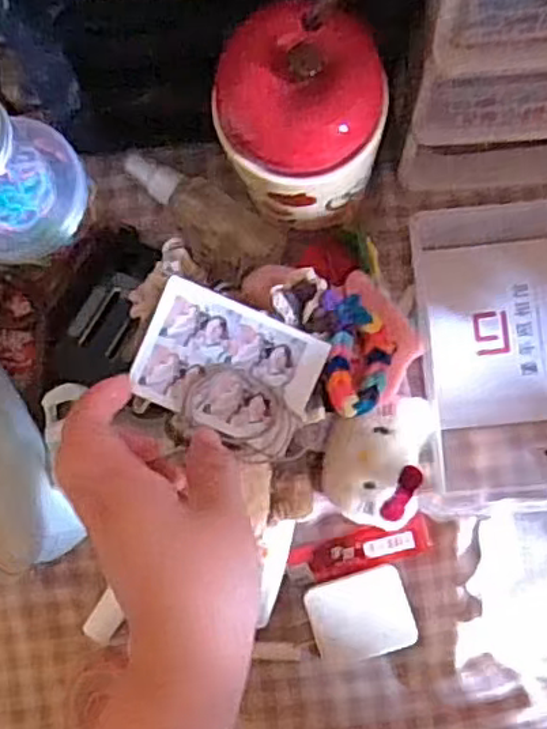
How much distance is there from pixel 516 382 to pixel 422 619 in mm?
150

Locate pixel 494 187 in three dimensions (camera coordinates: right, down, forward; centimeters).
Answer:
(13.7, -11.0, 48.6)

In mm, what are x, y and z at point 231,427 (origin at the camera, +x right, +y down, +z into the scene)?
(-21, 32, 399)

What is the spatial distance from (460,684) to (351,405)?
0.171 m

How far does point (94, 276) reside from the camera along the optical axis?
0.475 metres

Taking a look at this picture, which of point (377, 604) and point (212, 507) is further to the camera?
point (377, 604)

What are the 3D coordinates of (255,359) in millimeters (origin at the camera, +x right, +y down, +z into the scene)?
(-9, -2, 396)

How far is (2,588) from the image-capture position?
0.479m

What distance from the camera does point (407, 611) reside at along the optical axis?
0.441 metres

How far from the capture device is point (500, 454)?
465 millimetres

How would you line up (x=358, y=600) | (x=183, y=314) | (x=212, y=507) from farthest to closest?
(x=358, y=600) → (x=183, y=314) → (x=212, y=507)

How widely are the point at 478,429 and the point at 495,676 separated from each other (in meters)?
0.138

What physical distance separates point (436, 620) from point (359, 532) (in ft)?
0.215

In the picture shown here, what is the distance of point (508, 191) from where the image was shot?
487mm

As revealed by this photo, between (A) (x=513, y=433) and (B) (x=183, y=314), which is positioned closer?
(B) (x=183, y=314)

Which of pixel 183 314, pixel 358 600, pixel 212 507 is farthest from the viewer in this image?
pixel 358 600

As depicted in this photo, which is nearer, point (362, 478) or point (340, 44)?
point (340, 44)

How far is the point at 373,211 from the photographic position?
1.620ft

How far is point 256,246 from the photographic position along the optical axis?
479 millimetres

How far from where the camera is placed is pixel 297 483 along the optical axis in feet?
1.422

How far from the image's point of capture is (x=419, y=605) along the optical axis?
0.456m

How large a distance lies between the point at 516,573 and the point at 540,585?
1.5 cm

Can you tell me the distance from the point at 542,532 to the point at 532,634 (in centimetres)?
5.8
